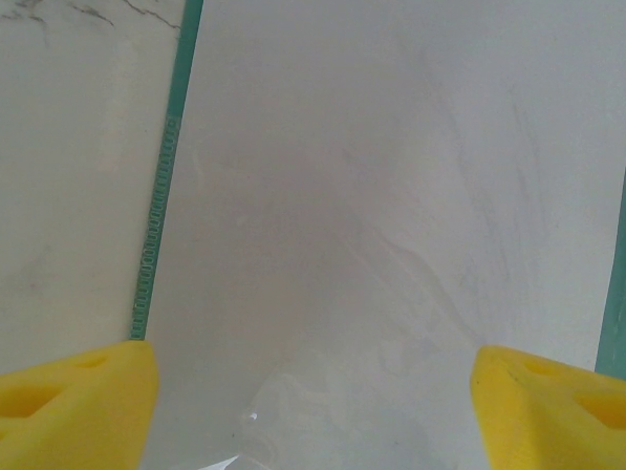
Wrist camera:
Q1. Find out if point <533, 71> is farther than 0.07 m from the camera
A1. yes

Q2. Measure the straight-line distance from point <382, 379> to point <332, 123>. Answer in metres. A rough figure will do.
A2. 0.09 m

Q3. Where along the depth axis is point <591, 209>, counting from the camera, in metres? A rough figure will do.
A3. 0.20 m

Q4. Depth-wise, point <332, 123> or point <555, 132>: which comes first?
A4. point <332, 123>

